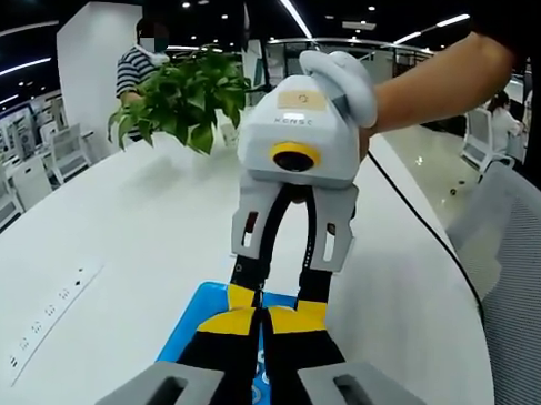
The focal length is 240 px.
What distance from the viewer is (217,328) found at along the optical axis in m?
0.083

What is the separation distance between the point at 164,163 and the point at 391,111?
693 millimetres

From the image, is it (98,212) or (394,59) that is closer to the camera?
(98,212)

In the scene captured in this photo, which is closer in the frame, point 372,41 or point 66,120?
point 66,120

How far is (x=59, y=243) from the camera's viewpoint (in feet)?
1.163

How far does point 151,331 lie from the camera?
0.726 feet

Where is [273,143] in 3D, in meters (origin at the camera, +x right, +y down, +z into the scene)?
(0.002, -0.030, 0.118)

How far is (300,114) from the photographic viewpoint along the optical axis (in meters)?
0.109

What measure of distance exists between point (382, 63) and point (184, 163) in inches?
242.12

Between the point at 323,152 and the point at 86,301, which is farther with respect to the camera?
the point at 86,301

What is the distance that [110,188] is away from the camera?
22.81 inches

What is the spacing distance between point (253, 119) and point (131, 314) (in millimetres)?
281

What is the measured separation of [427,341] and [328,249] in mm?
187

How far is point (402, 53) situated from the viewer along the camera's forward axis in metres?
4.390

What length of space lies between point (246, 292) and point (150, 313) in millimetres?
175

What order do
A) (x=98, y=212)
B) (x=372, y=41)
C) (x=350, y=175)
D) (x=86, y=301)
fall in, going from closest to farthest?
(x=350, y=175)
(x=86, y=301)
(x=98, y=212)
(x=372, y=41)

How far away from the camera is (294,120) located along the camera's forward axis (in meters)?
0.109

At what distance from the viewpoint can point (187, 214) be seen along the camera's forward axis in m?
0.438

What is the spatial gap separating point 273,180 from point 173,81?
0.494m

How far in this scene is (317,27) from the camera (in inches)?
174.00

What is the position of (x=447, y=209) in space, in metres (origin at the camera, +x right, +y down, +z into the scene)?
(1.656, 0.063, 1.742)

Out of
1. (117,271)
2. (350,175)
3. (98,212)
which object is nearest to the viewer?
(350,175)

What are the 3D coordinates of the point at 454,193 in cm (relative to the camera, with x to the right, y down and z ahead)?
(198.0, -9.2, 194.3)
